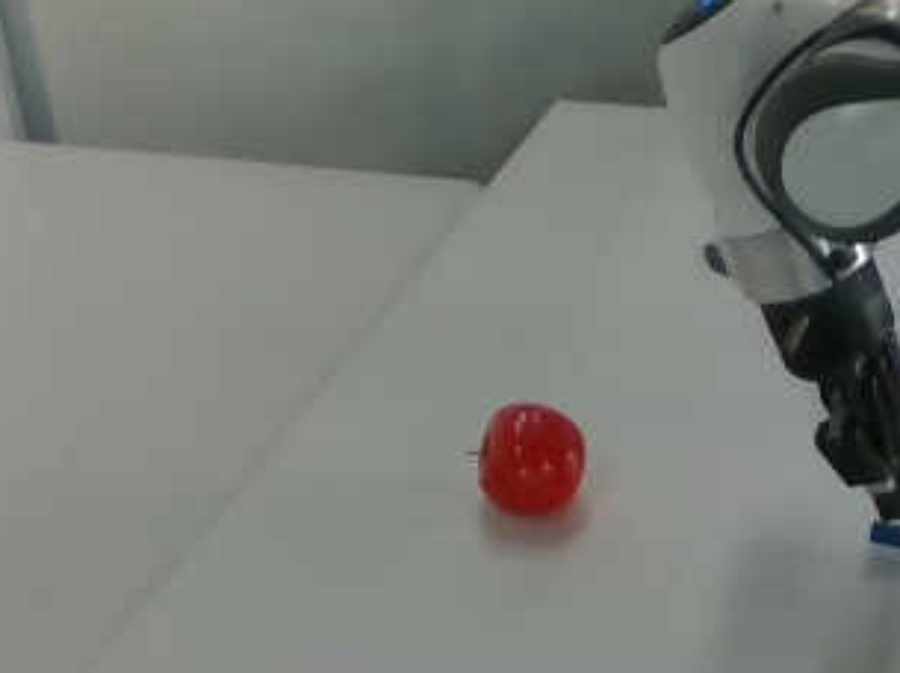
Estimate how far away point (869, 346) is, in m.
1.106
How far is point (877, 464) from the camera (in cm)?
113.1
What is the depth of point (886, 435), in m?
1.142
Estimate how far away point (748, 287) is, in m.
1.106
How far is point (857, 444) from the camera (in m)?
1.107
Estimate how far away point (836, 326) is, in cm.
109.8
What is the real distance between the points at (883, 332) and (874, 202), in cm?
18.4
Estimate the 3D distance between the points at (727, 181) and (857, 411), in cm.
17.1
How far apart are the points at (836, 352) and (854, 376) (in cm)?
2.5
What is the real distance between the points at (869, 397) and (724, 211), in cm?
15.5
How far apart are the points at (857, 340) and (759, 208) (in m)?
0.107
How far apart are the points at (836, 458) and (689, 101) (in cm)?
24.1
